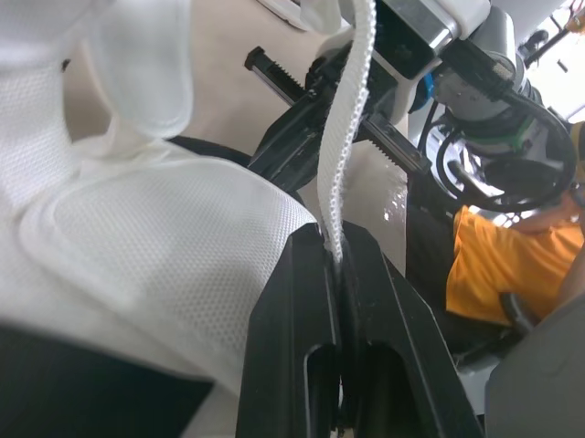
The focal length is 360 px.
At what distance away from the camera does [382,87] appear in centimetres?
17.2

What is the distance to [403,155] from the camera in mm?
180

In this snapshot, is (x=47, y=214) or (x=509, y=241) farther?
(x=509, y=241)

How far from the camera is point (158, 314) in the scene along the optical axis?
81 millimetres

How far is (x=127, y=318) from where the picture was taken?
0.268 feet

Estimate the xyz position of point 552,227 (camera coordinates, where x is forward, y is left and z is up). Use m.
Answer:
(0.911, -0.659, -0.024)

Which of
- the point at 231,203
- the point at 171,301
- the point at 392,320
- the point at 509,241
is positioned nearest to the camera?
the point at 392,320

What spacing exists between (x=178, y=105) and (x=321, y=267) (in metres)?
0.108

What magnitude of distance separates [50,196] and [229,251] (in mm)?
49

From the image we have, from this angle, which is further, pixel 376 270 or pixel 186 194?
pixel 186 194

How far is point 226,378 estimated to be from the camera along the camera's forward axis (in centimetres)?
7.7

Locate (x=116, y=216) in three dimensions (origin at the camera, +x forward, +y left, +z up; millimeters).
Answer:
(95, 47, 0)

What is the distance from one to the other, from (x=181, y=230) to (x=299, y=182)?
0.083 m

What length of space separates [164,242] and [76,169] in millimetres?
35

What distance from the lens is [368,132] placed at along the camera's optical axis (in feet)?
0.597

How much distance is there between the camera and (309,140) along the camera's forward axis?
0.556 feet

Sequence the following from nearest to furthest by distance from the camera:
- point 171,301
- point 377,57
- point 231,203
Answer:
point 171,301 → point 231,203 → point 377,57

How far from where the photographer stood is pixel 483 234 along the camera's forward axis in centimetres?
90.0

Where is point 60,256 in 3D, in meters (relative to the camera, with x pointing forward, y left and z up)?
(0.085, 0.056, -0.009)

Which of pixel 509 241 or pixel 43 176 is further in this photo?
pixel 509 241

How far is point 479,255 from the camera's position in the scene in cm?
89.5

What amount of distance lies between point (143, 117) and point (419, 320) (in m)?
0.122

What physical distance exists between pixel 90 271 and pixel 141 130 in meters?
0.070
